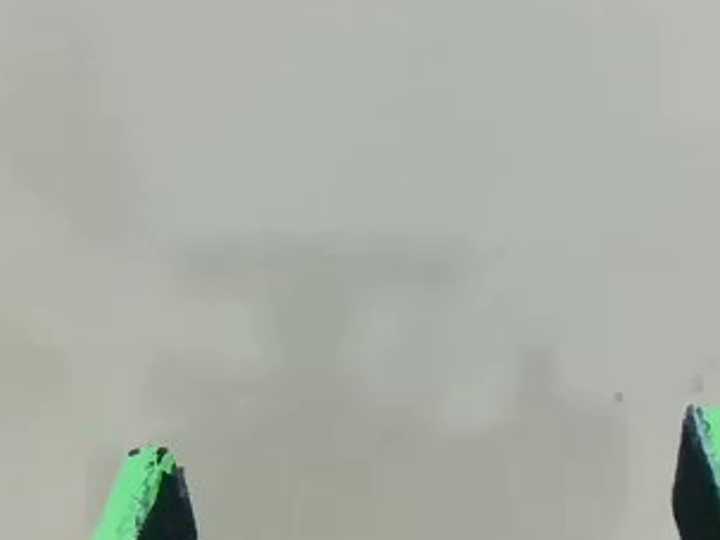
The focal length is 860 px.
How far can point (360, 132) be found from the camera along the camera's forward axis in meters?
0.250

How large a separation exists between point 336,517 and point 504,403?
0.059m

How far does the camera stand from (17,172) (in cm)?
24.1

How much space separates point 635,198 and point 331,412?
0.112 m

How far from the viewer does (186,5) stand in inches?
9.78

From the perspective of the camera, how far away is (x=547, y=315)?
0.821ft

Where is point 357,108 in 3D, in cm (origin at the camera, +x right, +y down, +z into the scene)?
(-0.1, -4.7, 25.0)

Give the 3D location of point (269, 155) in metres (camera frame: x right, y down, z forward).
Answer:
(-0.026, -0.033, 0.247)

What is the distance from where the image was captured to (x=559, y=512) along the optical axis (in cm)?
24.6

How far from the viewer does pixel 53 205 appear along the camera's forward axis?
0.241 metres

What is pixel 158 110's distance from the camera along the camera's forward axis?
246 mm

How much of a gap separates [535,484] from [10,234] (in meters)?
0.172

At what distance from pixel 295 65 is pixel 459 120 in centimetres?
5.1

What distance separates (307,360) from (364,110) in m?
0.075

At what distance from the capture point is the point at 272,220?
0.246 meters

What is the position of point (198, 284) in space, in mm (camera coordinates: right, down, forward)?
(-46, 4, 243)

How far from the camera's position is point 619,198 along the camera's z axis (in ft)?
0.835

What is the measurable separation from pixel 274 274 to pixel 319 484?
61mm
